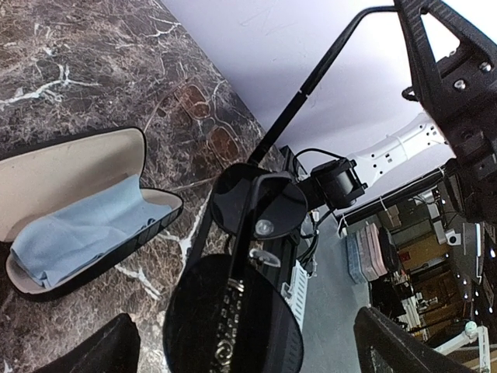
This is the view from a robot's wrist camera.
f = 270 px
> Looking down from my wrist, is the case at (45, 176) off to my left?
Yes
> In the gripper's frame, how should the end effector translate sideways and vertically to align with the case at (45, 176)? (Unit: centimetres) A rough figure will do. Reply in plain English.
To line the gripper up with the case at (45, 176) in its own frame, it should move 14 cm left and 3 cm up.
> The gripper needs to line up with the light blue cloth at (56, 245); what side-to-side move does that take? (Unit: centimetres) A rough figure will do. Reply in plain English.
Seen from the wrist camera, the light blue cloth at (56, 245) is offset from the fingertips by 12 cm left.
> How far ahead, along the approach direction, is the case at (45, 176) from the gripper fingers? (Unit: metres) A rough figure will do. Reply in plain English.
Along the gripper's pointing direction, the case at (45, 176) lies ahead of the fingertips by 0.08 m.
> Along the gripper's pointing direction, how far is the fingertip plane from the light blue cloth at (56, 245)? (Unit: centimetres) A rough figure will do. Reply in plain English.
Only counting the approach direction, the light blue cloth at (56, 245) is forward of the fingertip plane by 5 cm.
